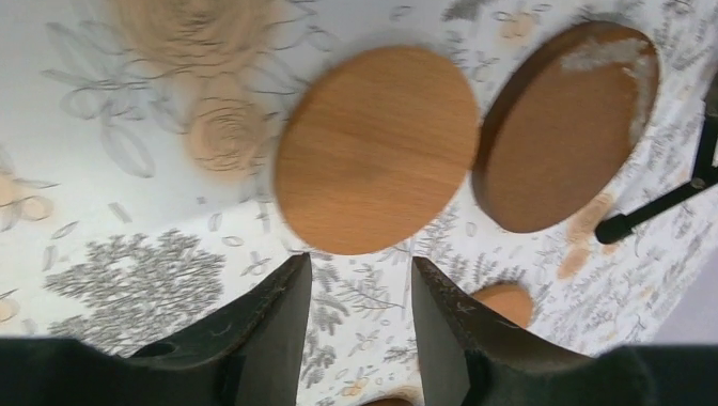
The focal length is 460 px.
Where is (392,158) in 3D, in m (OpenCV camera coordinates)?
(0.013, -0.017, 0.180)

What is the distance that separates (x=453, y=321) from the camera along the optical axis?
0.089 meters

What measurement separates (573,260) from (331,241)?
0.679ft

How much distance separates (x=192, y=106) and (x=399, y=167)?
0.080 meters

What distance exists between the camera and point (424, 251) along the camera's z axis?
235 mm

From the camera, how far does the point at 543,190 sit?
23.3cm

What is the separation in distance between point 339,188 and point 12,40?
106 mm

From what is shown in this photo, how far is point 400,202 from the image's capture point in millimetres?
195

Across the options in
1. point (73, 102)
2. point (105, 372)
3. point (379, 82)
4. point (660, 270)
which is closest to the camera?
point (105, 372)

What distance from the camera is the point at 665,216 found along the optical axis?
0.347 metres

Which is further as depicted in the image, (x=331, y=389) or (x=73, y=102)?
(x=331, y=389)

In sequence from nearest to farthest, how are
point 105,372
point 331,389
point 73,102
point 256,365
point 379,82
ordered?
point 105,372, point 256,365, point 73,102, point 379,82, point 331,389

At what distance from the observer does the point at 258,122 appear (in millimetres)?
156

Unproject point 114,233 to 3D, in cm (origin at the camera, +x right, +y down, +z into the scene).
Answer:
(-8.2, 1.0, 15.5)

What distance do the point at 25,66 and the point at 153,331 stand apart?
0.110 m

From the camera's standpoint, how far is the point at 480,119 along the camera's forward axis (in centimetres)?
19.7

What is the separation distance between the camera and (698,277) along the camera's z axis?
0.468 meters

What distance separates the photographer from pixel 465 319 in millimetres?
90

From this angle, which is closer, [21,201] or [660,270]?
[21,201]

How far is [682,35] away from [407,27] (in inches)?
6.63

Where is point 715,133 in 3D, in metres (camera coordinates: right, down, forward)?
(0.198, -0.039, 0.251)

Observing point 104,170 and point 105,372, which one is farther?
point 104,170

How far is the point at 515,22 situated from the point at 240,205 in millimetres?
128
